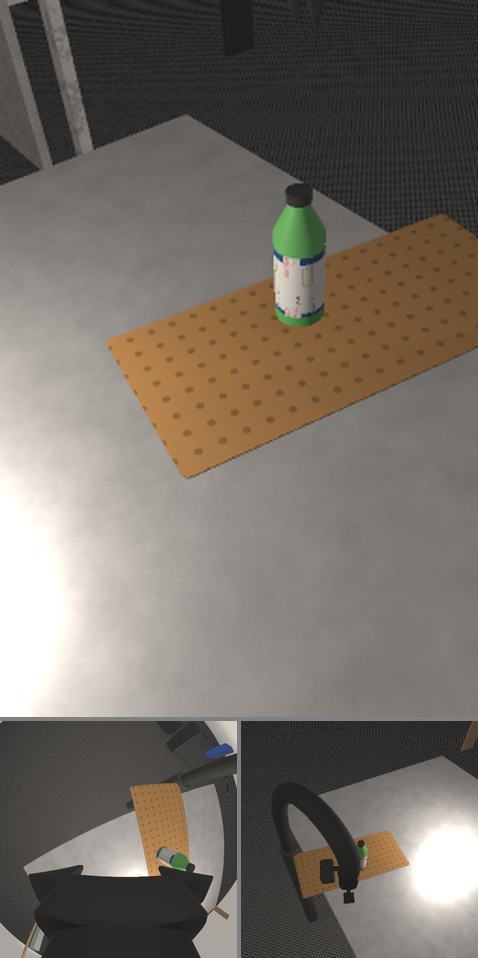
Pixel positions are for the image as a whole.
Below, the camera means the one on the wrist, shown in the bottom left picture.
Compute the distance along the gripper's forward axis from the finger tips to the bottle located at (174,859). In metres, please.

About 0.19 metres.

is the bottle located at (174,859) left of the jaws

Nope.

